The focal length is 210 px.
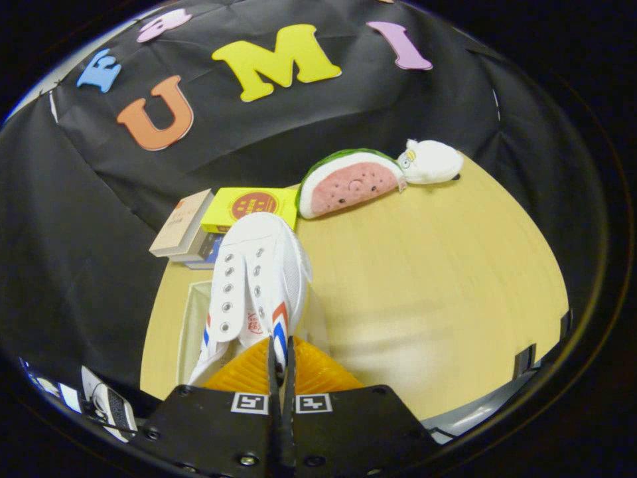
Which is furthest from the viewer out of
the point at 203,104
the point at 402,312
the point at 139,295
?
the point at 139,295

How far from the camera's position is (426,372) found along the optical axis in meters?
0.250

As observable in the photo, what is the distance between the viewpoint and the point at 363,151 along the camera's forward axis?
50.2 cm

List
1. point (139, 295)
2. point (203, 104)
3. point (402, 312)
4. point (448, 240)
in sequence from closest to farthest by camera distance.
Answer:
1. point (402, 312)
2. point (448, 240)
3. point (203, 104)
4. point (139, 295)

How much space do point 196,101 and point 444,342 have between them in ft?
3.345

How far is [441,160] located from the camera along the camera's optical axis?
1.549 feet

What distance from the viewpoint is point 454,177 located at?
539mm

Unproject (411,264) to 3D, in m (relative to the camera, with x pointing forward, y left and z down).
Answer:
(0.416, -0.195, 0.059)

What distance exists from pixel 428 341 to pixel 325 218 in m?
0.437

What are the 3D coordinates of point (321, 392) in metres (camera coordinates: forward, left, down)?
(0.073, -0.005, 0.080)

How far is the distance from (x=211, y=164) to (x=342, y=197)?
534 millimetres

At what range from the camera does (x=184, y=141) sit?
1.989 ft

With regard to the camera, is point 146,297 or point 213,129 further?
point 146,297

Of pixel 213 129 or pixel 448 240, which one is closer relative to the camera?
pixel 448 240

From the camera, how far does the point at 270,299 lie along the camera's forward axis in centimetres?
14.0

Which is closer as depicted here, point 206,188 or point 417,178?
point 417,178

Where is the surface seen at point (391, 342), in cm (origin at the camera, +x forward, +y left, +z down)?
(31.1, -13.3, 20.0)

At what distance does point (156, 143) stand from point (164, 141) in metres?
0.041

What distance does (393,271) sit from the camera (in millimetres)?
417

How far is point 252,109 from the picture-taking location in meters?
0.578

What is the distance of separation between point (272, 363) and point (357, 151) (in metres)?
0.543

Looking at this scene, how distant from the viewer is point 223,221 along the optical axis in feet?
1.722

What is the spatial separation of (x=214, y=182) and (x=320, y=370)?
850 millimetres
